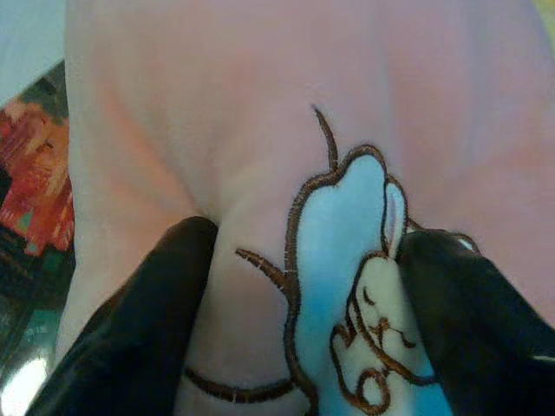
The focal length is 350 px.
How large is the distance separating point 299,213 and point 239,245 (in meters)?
0.01

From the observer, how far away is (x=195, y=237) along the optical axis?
0.08 metres

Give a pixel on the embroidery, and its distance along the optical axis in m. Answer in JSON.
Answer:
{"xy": [347, 259], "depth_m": 0.081}

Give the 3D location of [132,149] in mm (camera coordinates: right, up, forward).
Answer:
(-44, 17, 103)

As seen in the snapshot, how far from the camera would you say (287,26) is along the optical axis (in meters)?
0.09

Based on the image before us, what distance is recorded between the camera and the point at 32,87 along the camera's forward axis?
197 millimetres

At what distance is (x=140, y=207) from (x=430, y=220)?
0.299 ft

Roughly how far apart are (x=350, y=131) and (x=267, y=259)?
0.124 feet

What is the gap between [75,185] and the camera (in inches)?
4.64

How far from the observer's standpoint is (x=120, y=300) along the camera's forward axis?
6.4cm

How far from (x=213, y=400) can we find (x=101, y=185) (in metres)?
0.08

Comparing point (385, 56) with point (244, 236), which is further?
point (385, 56)

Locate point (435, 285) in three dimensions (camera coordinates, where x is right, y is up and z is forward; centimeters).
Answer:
(3.4, -1.7, 7.7)

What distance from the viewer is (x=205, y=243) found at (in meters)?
0.08

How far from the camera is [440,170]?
0.12 metres

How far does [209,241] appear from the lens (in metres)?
0.08

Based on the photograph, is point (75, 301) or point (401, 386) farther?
point (75, 301)

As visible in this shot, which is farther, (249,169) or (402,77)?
(402,77)
